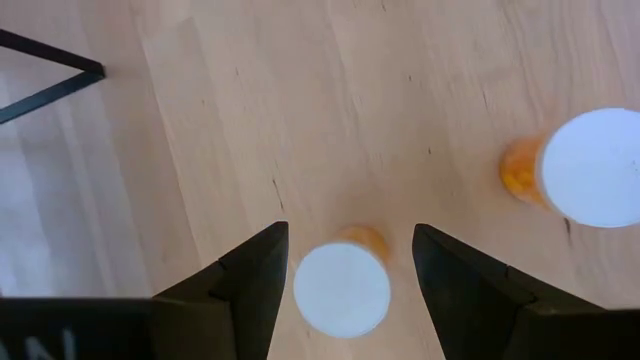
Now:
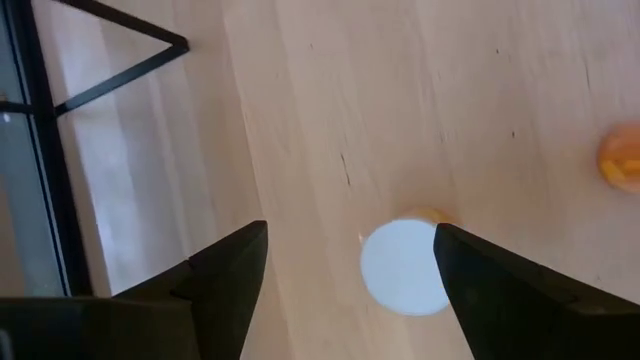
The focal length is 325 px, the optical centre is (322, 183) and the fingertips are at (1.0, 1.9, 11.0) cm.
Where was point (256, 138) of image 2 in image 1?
[184, 166]
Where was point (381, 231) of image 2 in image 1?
[315, 254]
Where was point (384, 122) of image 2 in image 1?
[312, 145]
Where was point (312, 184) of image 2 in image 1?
[245, 211]
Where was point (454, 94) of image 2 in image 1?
[375, 116]
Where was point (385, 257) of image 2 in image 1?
[317, 282]
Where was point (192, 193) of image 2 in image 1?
[115, 228]
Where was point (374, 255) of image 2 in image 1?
[308, 279]
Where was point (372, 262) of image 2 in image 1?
[306, 286]
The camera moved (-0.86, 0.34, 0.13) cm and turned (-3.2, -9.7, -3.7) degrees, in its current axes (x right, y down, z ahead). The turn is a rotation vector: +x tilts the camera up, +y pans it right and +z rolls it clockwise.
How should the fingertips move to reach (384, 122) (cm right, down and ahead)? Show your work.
Match in image 1: (312, 145)
Lens distortion: small
Without the rotation = (312, 145) rotated by (3.2, 9.7, 3.7) degrees = (371, 127)
Parallax in x = 371 − 384 = -13 px
Pixels from centre = 371 − 322 = 49 px
Depth = (focal length × move right − pixels from centre × move ahead) ÷ parallax = (325 × (-0.86) − 49 × 0.13) ÷ (-13) = (-279.5 − 6.37) ÷ (-13) = -285.87 ÷ (-13) = 22.0 cm
Right of the camera = (x − centre x) × depth ÷ focal length = (384 − 322) × 22.0 ÷ 325 = 4.2 cm
Down from the camera = (y − centre y) × depth ÷ focal length = (122 − 183) × 22.0 ÷ 325 = -4.1 cm
Offset = (right, down, depth) − fingertips = (4.2, -4.1, 22.0) − (1.0, 1.9, 11.0) = (3.2, -6.0, 11.0) cm
Between the fingers? no
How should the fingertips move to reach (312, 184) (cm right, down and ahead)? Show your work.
Match in image 1: (245, 211)
Lens distortion: small
Without the rotation = (245, 211) rotated by (3.2, 9.7, 3.7) degrees = (300, 189)
Parallax in x = 300 − 312 = -12 px
Pixels from centre = 300 − 322 = -22 px
Depth = (focal length × move right − pixels from centre × move ahead) ÷ parallax = (325 × (-0.86) − (-22) × 0.13) ÷ (-12) = (-279.5 − (-2.86)) ÷ (-12) = -276.64 ÷ (-12) = 23.1 cm
Right of the camera = (x − centre x) × depth ÷ focal length = (312 − 322) × 23.1 ÷ 325 = -0.7 cm
Down from the camera = (y − centre y) × depth ÷ focal length = (184 − 183) × 23.1 ÷ 325 = 0.1 cm
Offset = (right, down, depth) − fingertips = (-0.7, 0.1, 23.1) − (1.0, 1.9, 11.0) = (-1.7, -1.8, 12.1) cm
Between the fingers? no
